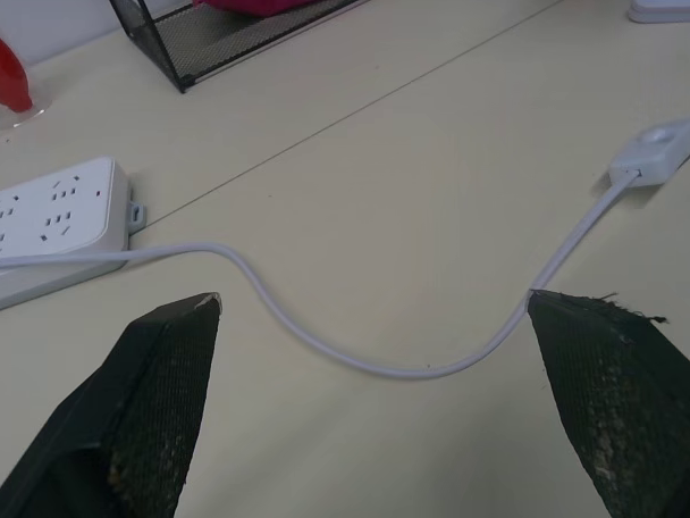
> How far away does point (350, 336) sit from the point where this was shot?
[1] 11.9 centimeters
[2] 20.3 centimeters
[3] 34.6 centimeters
[2] 20.3 centimeters
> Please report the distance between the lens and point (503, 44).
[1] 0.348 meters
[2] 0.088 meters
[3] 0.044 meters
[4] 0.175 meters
[1] 0.348 meters
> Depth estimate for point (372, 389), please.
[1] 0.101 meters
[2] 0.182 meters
[2] 0.182 meters
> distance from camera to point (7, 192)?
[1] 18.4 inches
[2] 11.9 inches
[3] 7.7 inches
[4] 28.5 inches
[2] 11.9 inches
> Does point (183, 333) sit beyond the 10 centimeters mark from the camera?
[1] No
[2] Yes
[1] No
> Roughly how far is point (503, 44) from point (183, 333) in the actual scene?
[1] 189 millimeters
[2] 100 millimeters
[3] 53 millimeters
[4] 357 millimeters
[4] 357 millimeters
